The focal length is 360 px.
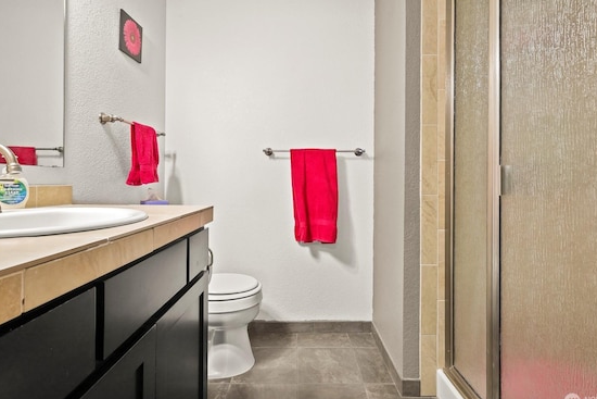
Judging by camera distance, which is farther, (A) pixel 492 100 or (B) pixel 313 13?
(B) pixel 313 13

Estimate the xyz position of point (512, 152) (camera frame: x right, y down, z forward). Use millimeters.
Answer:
(668, -146, 1122)

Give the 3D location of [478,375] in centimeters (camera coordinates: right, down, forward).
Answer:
(66, 64, 134)

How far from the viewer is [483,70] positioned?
130 cm

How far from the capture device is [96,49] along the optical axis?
1510 millimetres

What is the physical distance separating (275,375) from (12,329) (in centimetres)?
156

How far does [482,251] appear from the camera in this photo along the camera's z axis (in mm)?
1317

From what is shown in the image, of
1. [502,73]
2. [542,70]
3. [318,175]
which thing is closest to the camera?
[542,70]

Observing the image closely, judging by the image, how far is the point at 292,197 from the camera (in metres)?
2.27

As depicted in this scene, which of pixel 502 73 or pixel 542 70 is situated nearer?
pixel 542 70

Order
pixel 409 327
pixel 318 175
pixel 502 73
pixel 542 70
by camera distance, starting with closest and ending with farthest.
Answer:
pixel 542 70 < pixel 502 73 < pixel 409 327 < pixel 318 175

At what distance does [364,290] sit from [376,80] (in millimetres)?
1304

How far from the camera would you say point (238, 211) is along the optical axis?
2272 millimetres

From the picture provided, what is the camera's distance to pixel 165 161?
2270 mm

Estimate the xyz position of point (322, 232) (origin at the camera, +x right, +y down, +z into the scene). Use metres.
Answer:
(0.15, 0.19, 2.16)

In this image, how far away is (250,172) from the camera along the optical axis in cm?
226

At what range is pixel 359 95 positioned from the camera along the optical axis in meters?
2.24

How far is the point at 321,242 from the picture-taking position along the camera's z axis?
88.0 inches

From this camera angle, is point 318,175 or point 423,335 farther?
point 318,175

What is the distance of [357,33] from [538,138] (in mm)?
1533

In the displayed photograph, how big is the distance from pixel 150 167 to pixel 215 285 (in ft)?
2.16

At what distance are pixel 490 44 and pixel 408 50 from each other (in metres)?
0.41

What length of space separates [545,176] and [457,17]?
876mm
